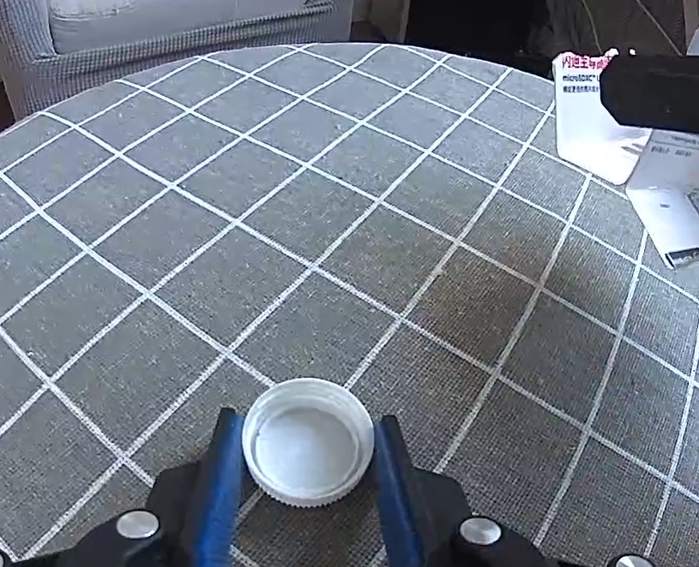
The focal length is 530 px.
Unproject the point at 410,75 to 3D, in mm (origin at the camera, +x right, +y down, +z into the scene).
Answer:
(33, -108, 258)

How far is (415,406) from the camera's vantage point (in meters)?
0.137

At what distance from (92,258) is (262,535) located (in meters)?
0.105

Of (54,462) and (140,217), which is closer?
(54,462)

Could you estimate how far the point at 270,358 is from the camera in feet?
0.467

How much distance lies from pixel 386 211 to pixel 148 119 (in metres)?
0.112

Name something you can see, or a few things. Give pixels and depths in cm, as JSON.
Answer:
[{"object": "white ribbed plastic bottle cap", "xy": [309, 442], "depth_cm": 12.0}, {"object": "white grid", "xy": [157, 260], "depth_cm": 16.0}]

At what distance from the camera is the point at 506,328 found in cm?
15.7

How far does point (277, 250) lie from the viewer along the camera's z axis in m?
0.168

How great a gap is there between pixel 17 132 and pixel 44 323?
11.5 centimetres

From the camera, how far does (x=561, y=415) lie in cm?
13.9

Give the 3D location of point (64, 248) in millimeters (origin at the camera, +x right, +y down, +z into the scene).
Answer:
(-95, -12, 159)

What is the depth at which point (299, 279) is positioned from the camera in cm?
16.1

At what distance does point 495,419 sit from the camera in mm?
137

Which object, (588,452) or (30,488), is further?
(588,452)

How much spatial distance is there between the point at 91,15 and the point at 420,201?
0.790m

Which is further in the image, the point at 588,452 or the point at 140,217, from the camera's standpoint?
the point at 140,217

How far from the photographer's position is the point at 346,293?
16.0cm
